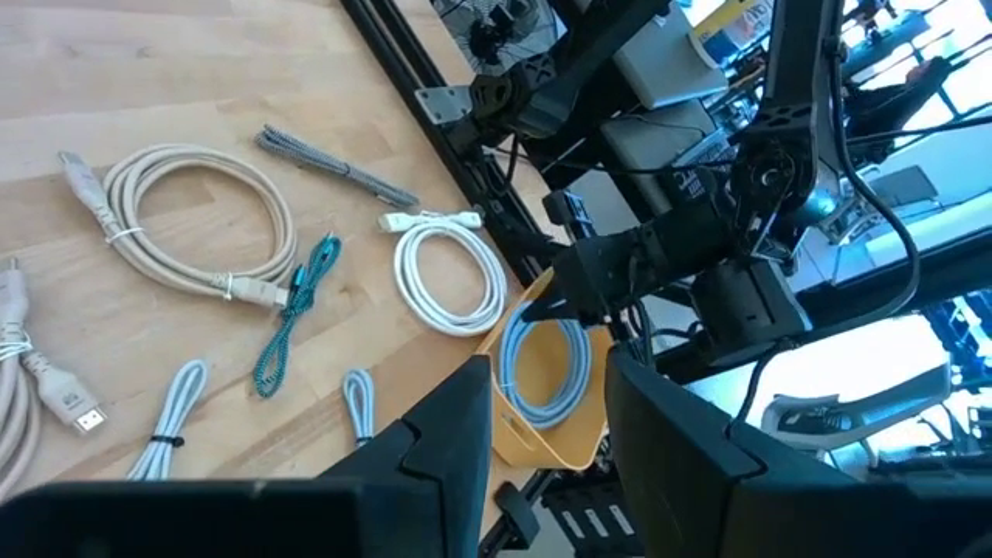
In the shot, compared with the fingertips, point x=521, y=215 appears higher.
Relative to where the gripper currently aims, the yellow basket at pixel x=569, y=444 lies 2.3 inches right and 10.3 inches down.
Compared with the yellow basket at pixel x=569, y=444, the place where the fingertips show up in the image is higher.
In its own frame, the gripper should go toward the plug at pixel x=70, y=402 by 10.4 inches left and 4.3 inches down.
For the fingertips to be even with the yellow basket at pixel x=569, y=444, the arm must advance 12.5 inches.
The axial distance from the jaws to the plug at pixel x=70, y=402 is 6.1 inches.
